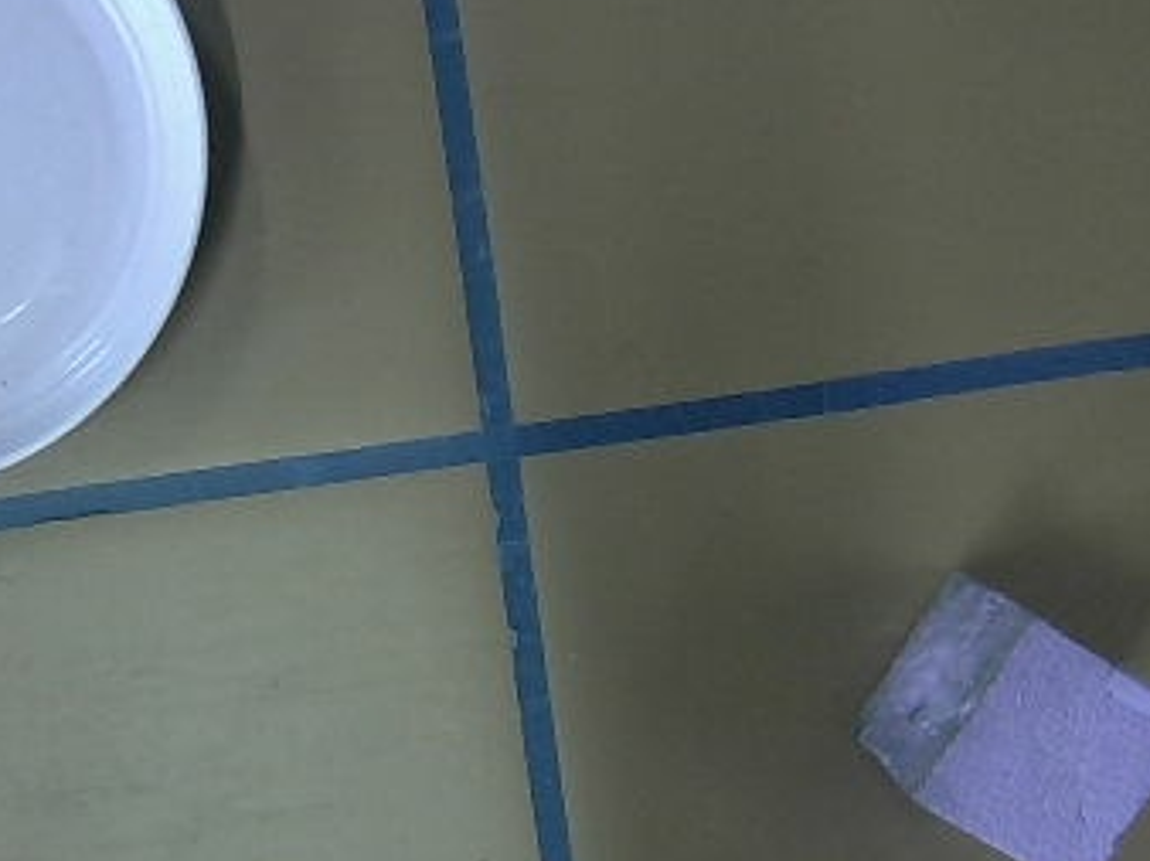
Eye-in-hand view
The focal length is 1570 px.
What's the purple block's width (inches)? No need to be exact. 3 in.
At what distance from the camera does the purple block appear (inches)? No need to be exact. 16 in.
